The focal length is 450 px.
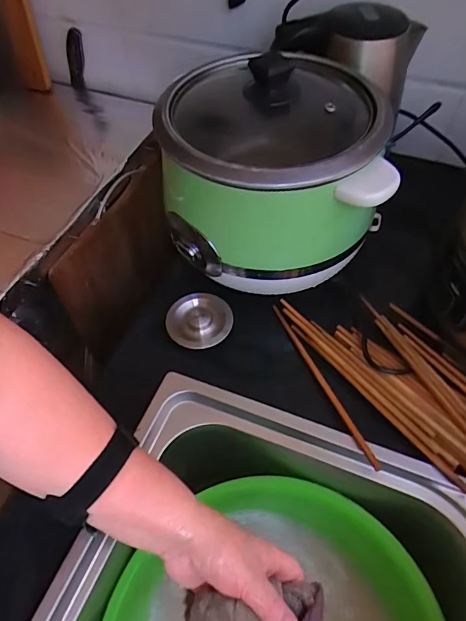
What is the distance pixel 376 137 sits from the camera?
1.478 ft

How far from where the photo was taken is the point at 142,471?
0.356 m

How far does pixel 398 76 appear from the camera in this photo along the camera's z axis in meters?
0.611

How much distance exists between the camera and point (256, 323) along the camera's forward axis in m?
0.628

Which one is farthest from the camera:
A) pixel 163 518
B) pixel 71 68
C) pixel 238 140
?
pixel 71 68

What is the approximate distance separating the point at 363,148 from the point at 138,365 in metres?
0.467

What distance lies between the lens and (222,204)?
1.583 ft

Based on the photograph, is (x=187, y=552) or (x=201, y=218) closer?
(x=187, y=552)

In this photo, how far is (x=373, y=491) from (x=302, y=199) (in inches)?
12.68

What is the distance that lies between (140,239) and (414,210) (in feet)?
1.547

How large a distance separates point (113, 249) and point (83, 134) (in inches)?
10.70

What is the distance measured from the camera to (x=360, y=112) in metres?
0.572

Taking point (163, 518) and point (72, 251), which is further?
point (72, 251)

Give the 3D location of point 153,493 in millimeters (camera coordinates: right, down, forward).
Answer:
(-62, 144, 352)

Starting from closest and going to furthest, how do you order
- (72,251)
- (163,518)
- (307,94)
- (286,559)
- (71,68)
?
1. (163,518)
2. (286,559)
3. (307,94)
4. (72,251)
5. (71,68)

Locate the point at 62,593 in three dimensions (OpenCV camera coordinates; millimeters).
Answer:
(-155, 259, 409)

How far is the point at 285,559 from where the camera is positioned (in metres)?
0.397

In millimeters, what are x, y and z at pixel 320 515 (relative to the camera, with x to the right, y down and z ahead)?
(105, 245, 537)

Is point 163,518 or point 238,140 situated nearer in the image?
point 163,518

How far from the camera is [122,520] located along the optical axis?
345 mm

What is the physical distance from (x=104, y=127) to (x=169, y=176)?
0.439 metres

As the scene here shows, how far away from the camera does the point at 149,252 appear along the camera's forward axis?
826 millimetres

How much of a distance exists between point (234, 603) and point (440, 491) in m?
0.236
